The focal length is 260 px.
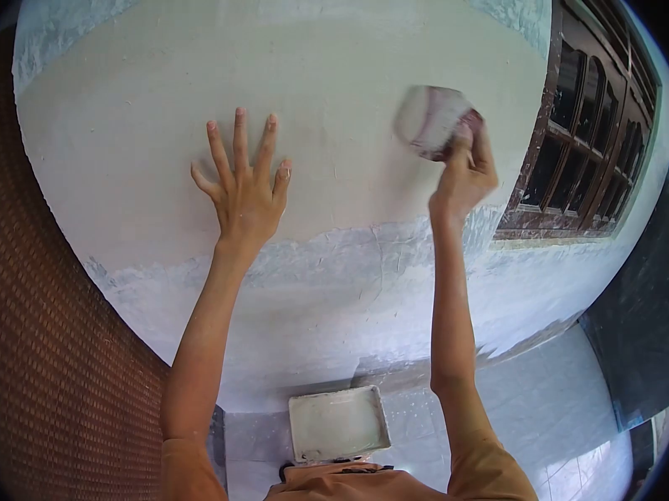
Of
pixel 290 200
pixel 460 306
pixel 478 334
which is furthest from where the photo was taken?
pixel 478 334

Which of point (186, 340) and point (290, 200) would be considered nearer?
point (186, 340)

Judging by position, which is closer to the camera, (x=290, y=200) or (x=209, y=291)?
(x=209, y=291)

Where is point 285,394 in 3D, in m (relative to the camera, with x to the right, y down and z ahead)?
(-0.221, 0.662, 1.033)

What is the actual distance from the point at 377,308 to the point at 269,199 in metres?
0.41

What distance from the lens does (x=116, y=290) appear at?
0.43m

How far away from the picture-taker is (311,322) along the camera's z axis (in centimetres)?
61.0

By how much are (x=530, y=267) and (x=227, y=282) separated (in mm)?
797

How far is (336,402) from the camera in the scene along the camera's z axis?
2.892 ft

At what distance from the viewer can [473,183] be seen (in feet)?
0.82

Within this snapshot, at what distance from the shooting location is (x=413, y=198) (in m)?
0.39

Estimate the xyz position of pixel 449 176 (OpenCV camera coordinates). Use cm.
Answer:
(12.8, -8.3, 25.6)

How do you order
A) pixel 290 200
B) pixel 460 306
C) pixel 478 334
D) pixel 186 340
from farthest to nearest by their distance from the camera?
1. pixel 478 334
2. pixel 290 200
3. pixel 460 306
4. pixel 186 340

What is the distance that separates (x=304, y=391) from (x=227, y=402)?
454 millimetres

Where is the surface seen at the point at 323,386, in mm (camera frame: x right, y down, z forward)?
(-43, 620, 1049)

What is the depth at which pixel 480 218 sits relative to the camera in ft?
1.47

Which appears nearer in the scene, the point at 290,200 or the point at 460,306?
the point at 460,306

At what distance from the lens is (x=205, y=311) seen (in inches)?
9.81

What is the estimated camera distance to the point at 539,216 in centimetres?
52.2

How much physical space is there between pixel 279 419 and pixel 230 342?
2.873 ft

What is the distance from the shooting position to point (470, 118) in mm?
249

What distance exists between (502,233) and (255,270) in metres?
0.57

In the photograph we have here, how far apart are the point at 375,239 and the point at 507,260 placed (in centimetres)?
40.4
